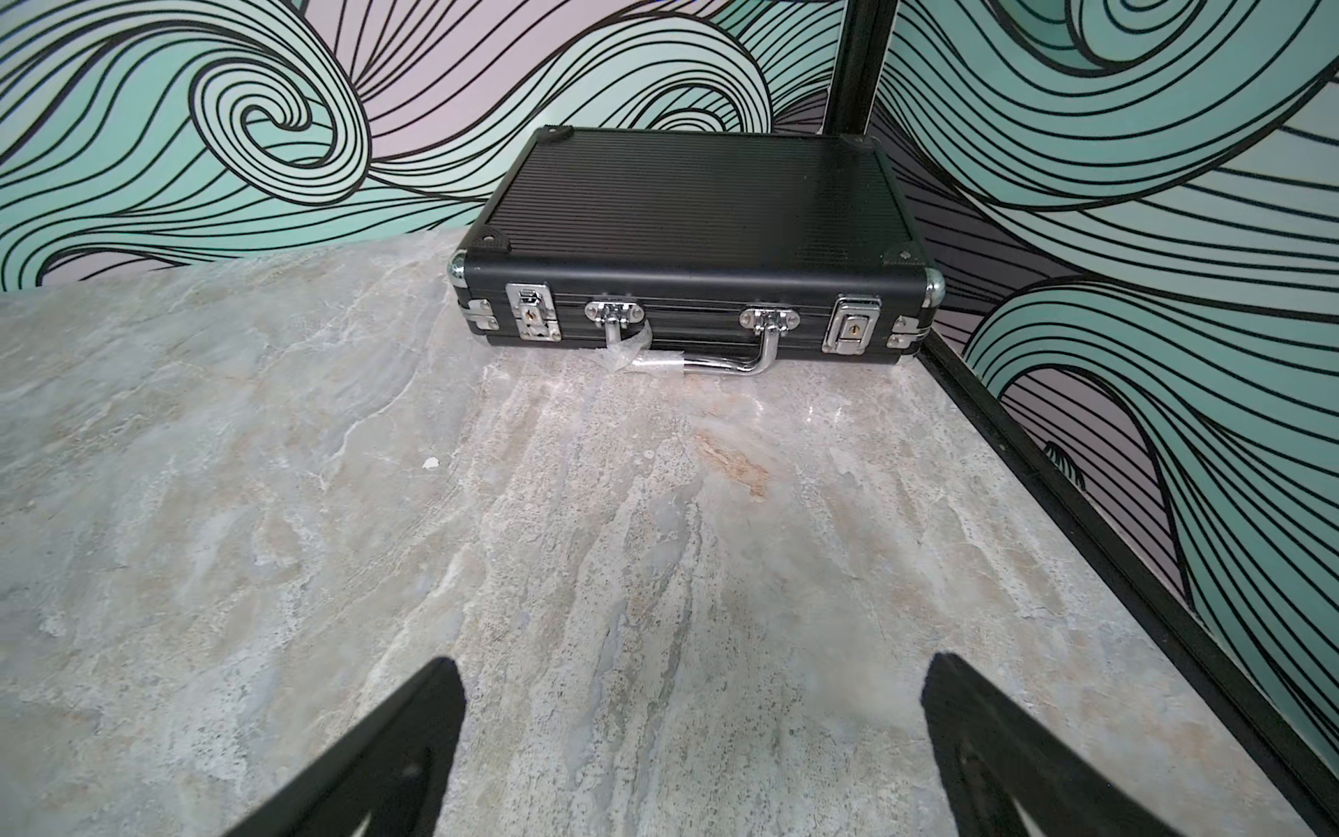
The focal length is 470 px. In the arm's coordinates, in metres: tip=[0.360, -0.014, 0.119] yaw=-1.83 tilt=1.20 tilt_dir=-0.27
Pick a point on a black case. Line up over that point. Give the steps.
Black case: pixel (699, 224)
Where the gripper would land: (669, 772)
Error right in the picture ~ 0.013 m
Error up in the picture ~ 0.271 m
Picture right, in the arm's axes = (cos(yaw), sin(yaw)) = (cos(-1.83), sin(-1.83)) = (-0.256, -0.967)
Picture up, in the arm's axes = (-sin(yaw), cos(yaw)) = (0.967, -0.256)
Move = error right * picture right + error up * picture up = 0.013 * (-0.256, -0.967) + 0.271 * (0.967, -0.256) = (0.259, -0.082) m
New position = tip + move = (0.360, -0.014) + (0.259, -0.082) = (0.619, -0.096) m
Length of the move = sqrt(0.259**2 + (-0.082)**2) = 0.272 m
Lined up to begin with (within 0.02 m)? 0.272 >= 0.02, so no
